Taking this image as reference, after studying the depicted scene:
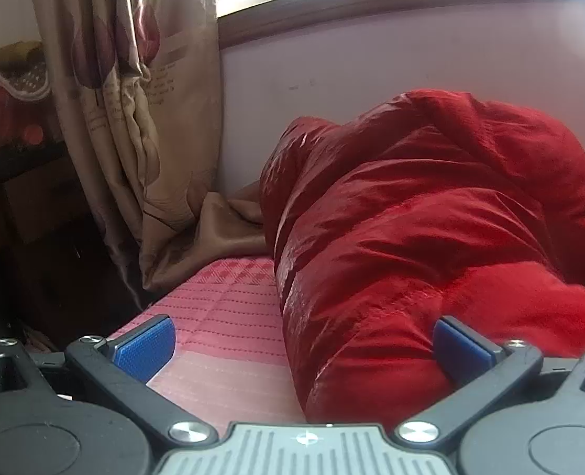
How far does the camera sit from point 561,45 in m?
0.42

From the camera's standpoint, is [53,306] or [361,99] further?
[53,306]

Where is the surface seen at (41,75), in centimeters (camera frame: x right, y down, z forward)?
(-61.6, -38.8, 74.8)

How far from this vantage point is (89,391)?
0.263 feet

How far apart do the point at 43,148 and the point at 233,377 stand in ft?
2.53

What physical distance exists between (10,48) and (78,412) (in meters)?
1.11

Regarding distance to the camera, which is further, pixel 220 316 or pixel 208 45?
pixel 208 45

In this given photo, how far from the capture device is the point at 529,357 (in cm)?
8.3

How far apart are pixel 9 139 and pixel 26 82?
0.14 metres

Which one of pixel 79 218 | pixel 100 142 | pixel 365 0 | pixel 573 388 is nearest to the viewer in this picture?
pixel 573 388

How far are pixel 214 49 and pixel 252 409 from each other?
68.0cm

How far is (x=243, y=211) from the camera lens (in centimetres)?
63.5

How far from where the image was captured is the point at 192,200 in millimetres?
767

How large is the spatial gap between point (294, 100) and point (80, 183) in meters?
0.48

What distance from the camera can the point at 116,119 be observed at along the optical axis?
2.212 ft

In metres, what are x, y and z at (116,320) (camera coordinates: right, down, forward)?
(-0.451, 0.213, 0.917)

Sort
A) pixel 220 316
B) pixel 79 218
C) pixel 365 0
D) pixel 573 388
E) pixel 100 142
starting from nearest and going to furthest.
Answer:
pixel 573 388
pixel 220 316
pixel 365 0
pixel 100 142
pixel 79 218

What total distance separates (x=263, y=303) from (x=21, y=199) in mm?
654

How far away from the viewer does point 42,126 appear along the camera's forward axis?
0.78 meters

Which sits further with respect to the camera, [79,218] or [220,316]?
[79,218]

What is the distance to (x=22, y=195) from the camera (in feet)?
2.38

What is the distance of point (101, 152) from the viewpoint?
0.69 meters

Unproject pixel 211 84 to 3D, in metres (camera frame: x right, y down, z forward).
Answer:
(-0.168, -0.313, 0.749)
